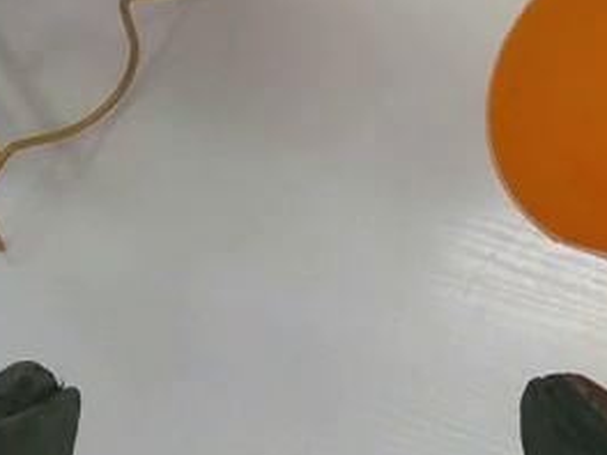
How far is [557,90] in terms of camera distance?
0.898ft

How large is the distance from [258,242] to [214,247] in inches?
1.05

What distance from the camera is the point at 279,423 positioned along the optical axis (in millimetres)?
464

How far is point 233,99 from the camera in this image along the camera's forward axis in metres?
0.51

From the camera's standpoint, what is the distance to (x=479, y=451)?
1.353 feet

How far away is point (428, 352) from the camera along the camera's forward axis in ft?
1.42

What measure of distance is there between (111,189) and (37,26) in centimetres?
12.5

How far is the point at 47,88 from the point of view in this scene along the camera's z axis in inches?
22.97

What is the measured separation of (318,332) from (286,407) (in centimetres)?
3.9

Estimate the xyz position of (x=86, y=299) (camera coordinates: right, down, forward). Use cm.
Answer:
(-11.8, 4.0, 53.9)

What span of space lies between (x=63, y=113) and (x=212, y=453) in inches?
8.67

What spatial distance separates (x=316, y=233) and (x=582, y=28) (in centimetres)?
22.4

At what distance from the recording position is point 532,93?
267mm

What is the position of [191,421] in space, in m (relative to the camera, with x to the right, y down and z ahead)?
(-0.055, 0.096, 0.489)

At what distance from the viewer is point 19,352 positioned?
1.827 ft

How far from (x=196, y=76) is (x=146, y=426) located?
7.24 inches

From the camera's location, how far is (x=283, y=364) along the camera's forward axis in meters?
0.47

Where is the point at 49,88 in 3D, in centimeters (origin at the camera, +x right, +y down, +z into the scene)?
(-14.8, -8.1, 58.4)
